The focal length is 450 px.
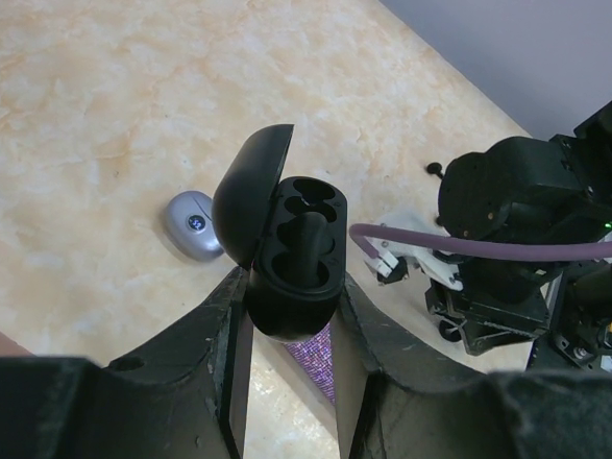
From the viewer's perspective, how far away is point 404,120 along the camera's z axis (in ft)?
1.999

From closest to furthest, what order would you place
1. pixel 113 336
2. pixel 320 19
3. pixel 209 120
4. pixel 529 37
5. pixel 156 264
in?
pixel 113 336
pixel 156 264
pixel 209 120
pixel 320 19
pixel 529 37

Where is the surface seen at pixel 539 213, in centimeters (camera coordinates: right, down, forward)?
(13.8, -1.0, 27.0)

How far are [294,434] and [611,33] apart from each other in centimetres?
70.6

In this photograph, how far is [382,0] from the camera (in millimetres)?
789

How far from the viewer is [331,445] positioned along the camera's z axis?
1.195 ft

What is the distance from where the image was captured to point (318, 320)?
4.44 inches

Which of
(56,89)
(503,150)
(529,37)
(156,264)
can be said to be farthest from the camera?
(529,37)

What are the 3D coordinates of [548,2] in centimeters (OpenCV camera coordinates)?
(36.2, -33.9, 67.5)

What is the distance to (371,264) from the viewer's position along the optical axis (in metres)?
0.356

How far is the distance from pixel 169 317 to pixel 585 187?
29.9 centimetres

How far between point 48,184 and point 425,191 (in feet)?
1.348

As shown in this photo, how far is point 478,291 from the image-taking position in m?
0.354

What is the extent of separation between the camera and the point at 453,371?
2.77 inches

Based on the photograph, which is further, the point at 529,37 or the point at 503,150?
the point at 529,37

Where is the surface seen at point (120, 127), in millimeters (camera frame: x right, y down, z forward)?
(-174, -95, 412)

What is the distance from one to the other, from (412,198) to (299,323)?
455mm

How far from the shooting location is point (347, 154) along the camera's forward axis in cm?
53.0

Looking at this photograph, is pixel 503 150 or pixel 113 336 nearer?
pixel 503 150

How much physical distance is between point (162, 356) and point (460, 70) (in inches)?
33.02

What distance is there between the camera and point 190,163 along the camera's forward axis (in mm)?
427

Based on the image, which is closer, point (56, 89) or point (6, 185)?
point (6, 185)

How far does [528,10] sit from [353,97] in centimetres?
34.2
